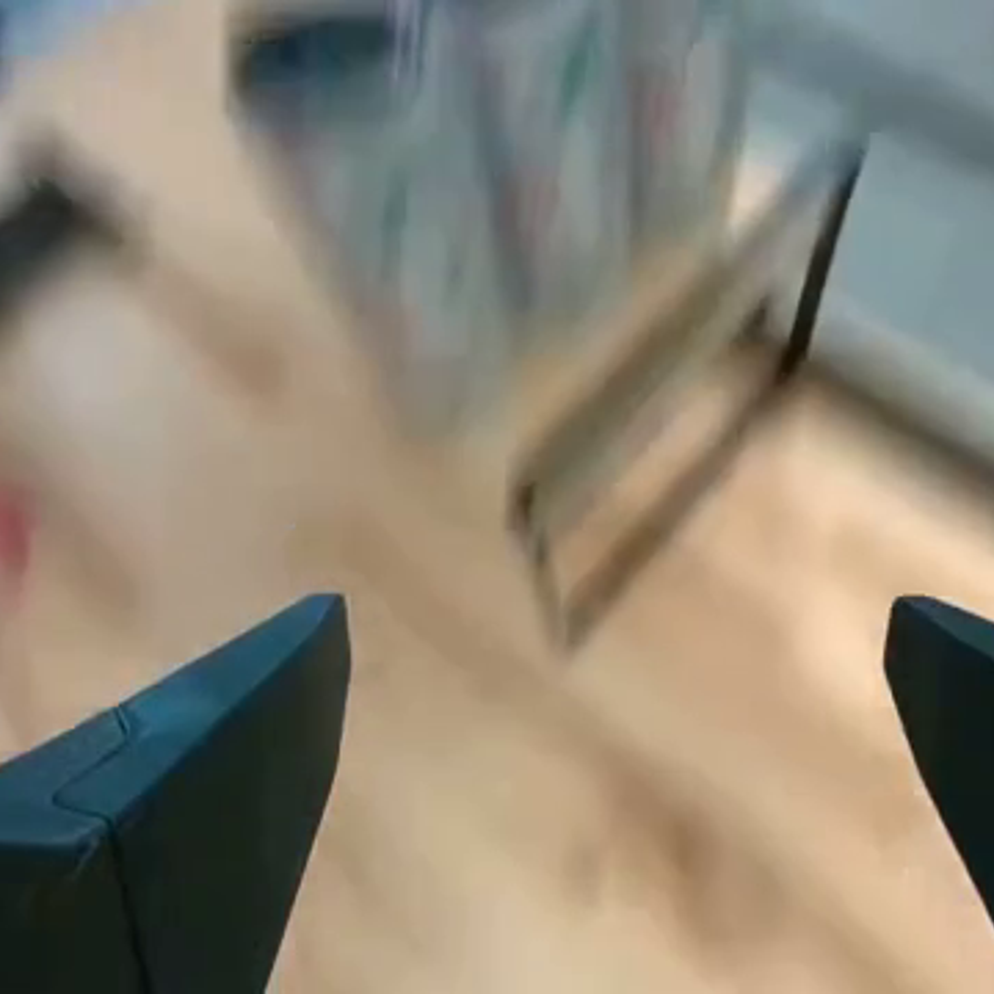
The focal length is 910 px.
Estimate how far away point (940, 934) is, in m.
0.394
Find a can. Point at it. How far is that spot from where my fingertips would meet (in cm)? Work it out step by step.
Where the fingertips would meet: pixel (644, 646), depth ≈ 10.9 cm
Can: pixel (354, 98), depth ≈ 22.1 cm
Ahead = object depth − fingertip depth = 22.1 − 10.9 = 11.2 cm
Right of the fingertips ≈ -6.0 cm
Down from the fingertips ≈ -11.5 cm
Straight-line distance = √(ahead² + right² + down²) = √(11.2² + (-6.0)² + (-11.5)²) = 17.1 cm
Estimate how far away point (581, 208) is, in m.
0.307
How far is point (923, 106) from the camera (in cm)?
173.9
